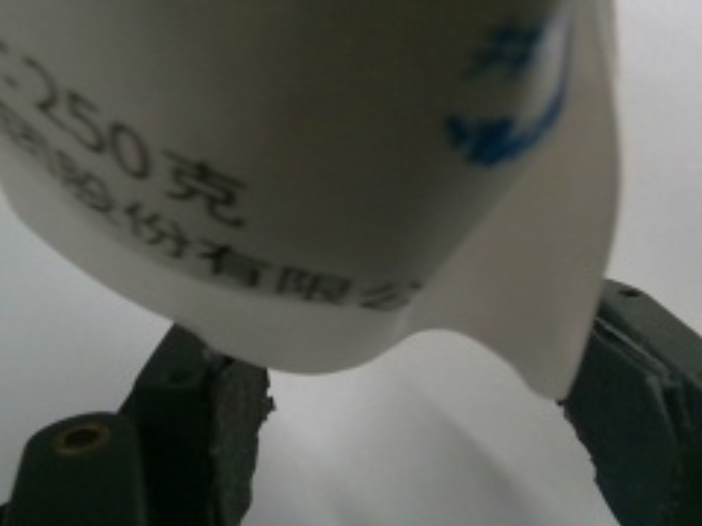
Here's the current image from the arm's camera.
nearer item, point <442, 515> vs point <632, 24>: Point <442, 515>.
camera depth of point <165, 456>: 7 cm.
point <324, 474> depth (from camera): 12 cm.
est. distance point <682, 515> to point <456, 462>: 6 cm.
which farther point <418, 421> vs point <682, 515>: Point <418, 421>.
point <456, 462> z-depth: 13 cm.
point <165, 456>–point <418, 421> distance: 7 cm.
